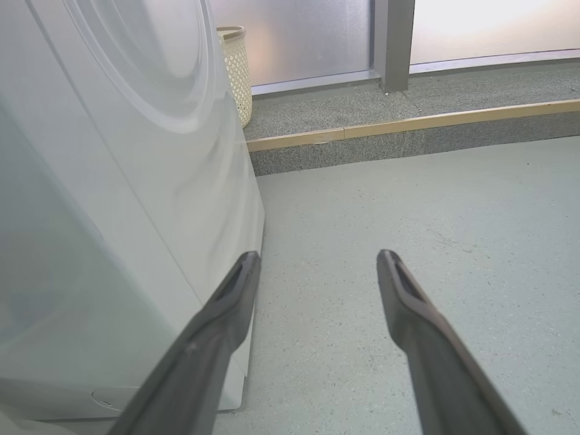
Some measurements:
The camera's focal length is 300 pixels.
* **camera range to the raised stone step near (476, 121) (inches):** 32.1
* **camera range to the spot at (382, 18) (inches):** 34.5
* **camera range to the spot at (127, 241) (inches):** 9.1
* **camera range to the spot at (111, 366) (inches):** 12.2
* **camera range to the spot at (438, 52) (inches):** 39.5
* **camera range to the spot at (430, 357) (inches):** 2.8
